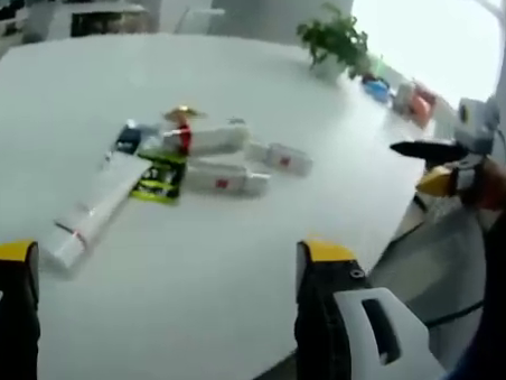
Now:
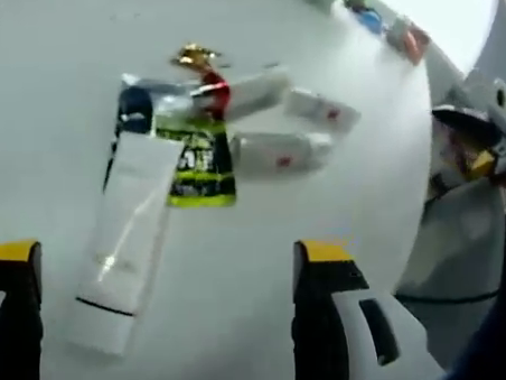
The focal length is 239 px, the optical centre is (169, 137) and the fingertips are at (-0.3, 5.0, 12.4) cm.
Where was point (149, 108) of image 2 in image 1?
[137, 141]
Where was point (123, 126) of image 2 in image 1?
[117, 148]
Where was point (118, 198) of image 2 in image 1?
[96, 185]
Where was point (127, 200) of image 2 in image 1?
[102, 186]
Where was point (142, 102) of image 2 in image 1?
[134, 137]
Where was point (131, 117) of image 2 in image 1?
[124, 144]
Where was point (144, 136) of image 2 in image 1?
[128, 155]
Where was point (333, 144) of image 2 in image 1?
[270, 178]
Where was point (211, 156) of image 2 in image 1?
[169, 174]
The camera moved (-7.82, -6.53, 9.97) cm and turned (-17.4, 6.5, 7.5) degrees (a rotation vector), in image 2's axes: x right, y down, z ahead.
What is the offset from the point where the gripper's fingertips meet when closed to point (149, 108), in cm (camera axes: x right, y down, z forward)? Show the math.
In image 1: (137, 141)
Lens distortion: small
Without the rotation = (137, 141) rotated by (17.4, -6.5, -7.5) degrees = (103, 72)
Shift in x = 103 - 149 = -46 px
Pixels from centre = 103 - 169 = -66 px
Depth = (focal length · move right - pixels from centre · move ahead) / shift = (239 · (-7.82) - (-66) · 9.97) / (-46) = (-1868.98 - (-658.02)) / (-46) = -1210.96 / (-46) = 26.3 cm
Right of the camera = (x - centre x) · depth / focal length = (149 - 169) · 26.3 / 239 = -2.2 cm
Down from the camera = (y - centre y) · depth / focal length = (108 - 137) · 26.3 / 239 = -3.2 cm
Offset = (right, down, depth) - fingertips = (-2.2, -3.2, 26.3) - (-0.3, 5.0, 12.4) = (-1.9, -8.2, 13.9) cm
If I closed now, would that point be between the fingertips? no
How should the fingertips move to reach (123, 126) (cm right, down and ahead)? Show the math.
In image 1: (117, 148)
Lens distortion: small
Without the rotation = (117, 148) rotated by (17.4, -6.5, -7.5) degrees = (83, 82)
Shift in y = 82 - 126 = -44 px
Pixels from centre = 82 - 137 = -55 px
Depth = (focal length · move down - pixels from centre · move ahead) / shift = (239 · (-6.53) - (-55) · 9.97) / (-44) = (-1560.67 - (-548.35)) / (-44) = -1012.32 / (-44) = 23.0 cm
Right of the camera = (x - centre x) · depth / focal length = (123 - 169) · 23.0 / 239 = -4.4 cm
Down from the camera = (y - centre y) · depth / focal length = (126 - 137) · 23.0 / 239 = -1.1 cm
Offset = (right, down, depth) - fingertips = (-4.4, -1.1, 23.0) - (-0.3, 5.0, 12.4) = (-4.1, -6.1, 10.6) cm
If I closed now, would that point be between the fingertips? no
